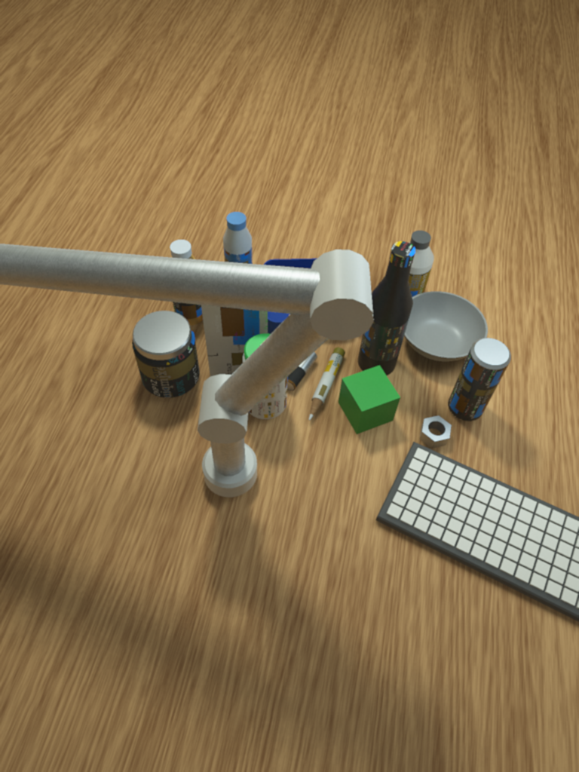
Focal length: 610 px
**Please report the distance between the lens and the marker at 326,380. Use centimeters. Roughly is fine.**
91 cm

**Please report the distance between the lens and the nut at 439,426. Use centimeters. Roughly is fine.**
88 cm

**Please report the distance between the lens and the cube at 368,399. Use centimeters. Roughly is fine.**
85 cm

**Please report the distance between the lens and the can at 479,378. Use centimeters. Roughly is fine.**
82 cm

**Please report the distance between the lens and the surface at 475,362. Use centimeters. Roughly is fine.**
80 cm

